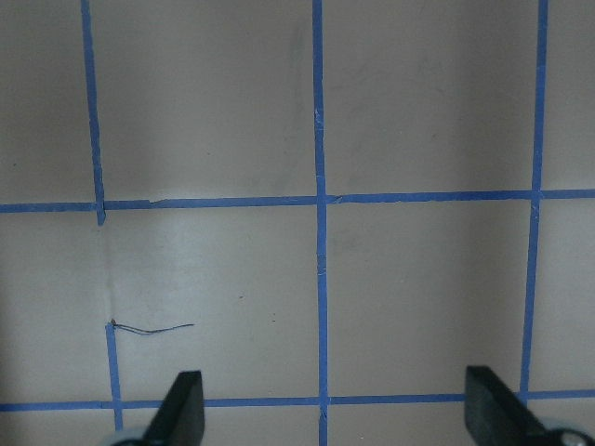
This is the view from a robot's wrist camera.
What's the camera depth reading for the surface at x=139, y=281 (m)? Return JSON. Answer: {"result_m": 0.493}
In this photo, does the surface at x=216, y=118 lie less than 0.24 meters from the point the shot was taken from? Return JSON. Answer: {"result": false}
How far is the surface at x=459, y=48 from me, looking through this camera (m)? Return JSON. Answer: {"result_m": 0.458}
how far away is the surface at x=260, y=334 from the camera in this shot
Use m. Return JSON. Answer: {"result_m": 0.502}
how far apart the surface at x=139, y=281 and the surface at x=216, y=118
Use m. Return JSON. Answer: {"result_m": 0.203}
